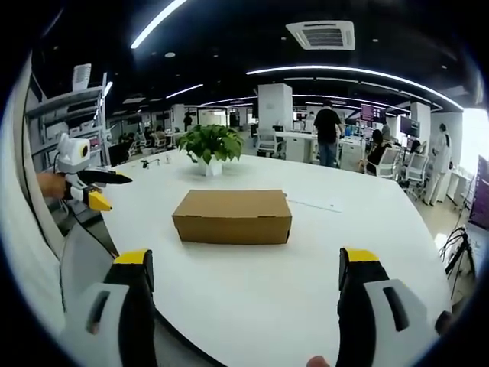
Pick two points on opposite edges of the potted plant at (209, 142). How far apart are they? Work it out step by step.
Real size ≈ 24.1 cm
Endpoints: (196, 125), (224, 160)
Size in pixels = √((224 - 196)² + (160 - 125)²) = 45 px
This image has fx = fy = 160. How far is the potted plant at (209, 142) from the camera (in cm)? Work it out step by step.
Distance from the camera = focal length · real size / size in pixels = 160 · 24.1 / 45 = 85.7 cm
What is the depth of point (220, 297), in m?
0.249
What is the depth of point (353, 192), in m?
0.655
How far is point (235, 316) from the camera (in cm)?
21.1
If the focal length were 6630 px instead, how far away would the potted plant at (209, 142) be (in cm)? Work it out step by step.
Distance from the camera = focal length · real size / size in pixels = 6630 · 24.1 / 45 = 3550.7 cm
